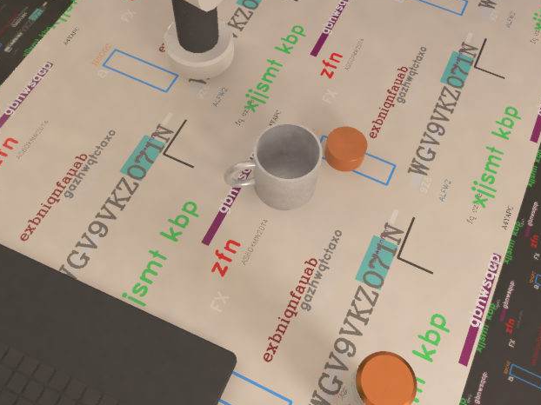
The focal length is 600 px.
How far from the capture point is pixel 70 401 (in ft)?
2.04

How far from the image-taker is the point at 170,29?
81.3 cm

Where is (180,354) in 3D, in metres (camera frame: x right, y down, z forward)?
(-0.095, 0.161, 0.647)

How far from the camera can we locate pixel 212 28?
0.77 meters

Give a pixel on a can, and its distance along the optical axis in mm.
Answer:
(377, 391), 517 mm

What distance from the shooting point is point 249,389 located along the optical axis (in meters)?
0.65

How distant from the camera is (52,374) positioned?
0.64 meters

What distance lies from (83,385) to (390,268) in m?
0.36

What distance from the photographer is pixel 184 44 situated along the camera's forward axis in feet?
2.58

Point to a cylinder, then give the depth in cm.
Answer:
(345, 149), 74.6 cm

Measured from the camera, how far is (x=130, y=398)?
2.055 ft

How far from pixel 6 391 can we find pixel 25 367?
2.8 centimetres

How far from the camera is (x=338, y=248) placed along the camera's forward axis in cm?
71.7

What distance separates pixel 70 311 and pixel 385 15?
1.953ft

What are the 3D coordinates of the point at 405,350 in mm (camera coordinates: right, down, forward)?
(148, 162, 667)

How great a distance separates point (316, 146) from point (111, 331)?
30.7 centimetres

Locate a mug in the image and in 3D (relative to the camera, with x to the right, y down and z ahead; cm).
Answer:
(283, 161), at (1.7, -5.3, 76.3)
